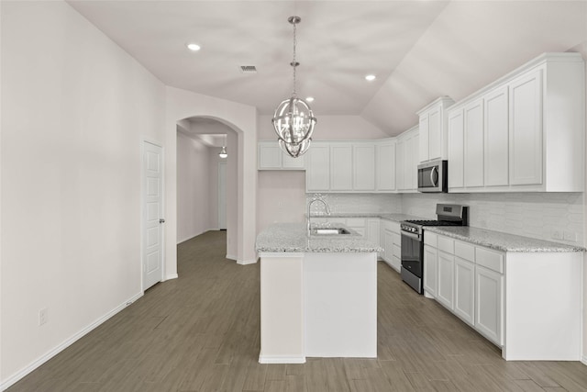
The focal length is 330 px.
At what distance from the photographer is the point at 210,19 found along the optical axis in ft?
10.6

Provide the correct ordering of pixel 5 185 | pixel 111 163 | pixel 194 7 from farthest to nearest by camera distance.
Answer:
pixel 111 163 > pixel 194 7 > pixel 5 185

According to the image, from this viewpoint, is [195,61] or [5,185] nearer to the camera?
[5,185]

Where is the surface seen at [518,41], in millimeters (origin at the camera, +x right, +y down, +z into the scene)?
(1953, -1336, 2852)

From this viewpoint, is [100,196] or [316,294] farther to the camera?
[100,196]

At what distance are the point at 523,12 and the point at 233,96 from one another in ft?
14.0

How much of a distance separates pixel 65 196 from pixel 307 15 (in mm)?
2801

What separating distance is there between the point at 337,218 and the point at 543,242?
377cm

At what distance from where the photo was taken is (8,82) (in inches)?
93.7

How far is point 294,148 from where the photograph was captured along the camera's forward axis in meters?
3.84

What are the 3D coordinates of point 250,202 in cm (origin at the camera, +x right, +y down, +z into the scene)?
(-80, 12, 620)

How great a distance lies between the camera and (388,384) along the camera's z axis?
2391 millimetres

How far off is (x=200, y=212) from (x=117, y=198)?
7035 millimetres

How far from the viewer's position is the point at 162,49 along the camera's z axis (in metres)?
3.93

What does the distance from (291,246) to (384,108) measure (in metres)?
4.19

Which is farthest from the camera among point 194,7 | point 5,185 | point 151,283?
point 151,283

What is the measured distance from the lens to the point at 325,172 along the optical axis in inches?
268

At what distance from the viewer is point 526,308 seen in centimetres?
271

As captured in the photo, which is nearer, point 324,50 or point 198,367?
point 198,367

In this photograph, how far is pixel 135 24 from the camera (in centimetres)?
337

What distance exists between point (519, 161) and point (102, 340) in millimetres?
4209

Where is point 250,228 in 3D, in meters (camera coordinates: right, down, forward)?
(-0.80, 0.61, 6.20)

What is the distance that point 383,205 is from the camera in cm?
712
